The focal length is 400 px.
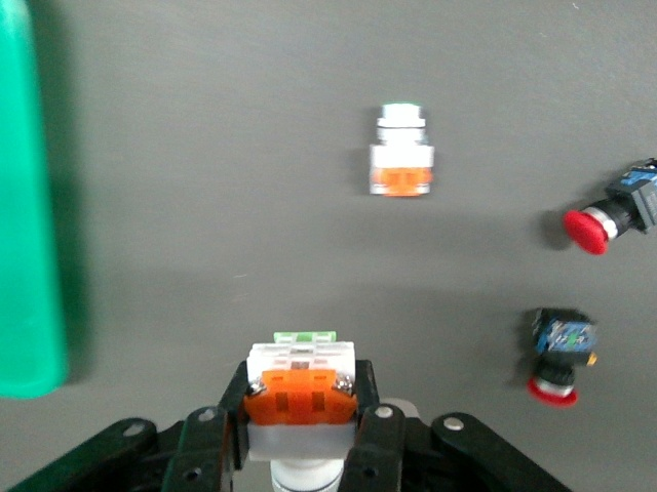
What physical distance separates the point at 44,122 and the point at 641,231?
0.44 metres

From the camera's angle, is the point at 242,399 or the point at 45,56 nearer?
the point at 242,399

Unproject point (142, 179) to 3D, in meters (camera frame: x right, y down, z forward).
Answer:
(-0.145, -0.054, 0.303)

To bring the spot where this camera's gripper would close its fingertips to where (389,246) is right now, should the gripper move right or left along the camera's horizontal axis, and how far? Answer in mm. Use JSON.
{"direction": "right", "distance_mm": 56}

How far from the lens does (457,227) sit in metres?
0.31

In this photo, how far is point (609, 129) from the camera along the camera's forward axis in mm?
282

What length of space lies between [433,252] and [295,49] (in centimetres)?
18.0

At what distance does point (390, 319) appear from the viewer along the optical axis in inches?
13.10

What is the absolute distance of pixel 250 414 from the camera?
132 millimetres

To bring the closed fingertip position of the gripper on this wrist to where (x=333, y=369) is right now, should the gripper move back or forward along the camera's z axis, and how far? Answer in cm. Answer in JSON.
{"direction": "back", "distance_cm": 3.2}

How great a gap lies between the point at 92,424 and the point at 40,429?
5.3 cm

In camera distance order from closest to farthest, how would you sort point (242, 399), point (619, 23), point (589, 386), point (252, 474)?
point (242, 399)
point (619, 23)
point (589, 386)
point (252, 474)

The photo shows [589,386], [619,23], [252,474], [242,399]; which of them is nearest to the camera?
[242,399]

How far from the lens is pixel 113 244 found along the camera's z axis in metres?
0.32

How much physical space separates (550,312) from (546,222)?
7.0 centimetres

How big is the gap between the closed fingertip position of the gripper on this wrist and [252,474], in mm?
286

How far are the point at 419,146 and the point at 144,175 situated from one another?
0.672 ft

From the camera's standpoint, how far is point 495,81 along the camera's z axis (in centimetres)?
27.5

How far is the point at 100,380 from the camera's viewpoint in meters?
0.36

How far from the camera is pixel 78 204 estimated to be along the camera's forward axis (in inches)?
12.19

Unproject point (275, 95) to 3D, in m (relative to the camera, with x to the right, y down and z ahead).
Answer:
(-0.040, -0.110, 0.281)

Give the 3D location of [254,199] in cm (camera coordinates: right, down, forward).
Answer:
(-5.9, -3.9, 30.5)

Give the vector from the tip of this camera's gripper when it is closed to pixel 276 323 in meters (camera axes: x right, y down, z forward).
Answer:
(-0.036, 0.000, 0.174)

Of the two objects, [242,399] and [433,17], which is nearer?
[242,399]

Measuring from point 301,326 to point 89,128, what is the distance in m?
0.22

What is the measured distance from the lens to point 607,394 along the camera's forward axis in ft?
1.15

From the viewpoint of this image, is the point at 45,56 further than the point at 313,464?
Yes
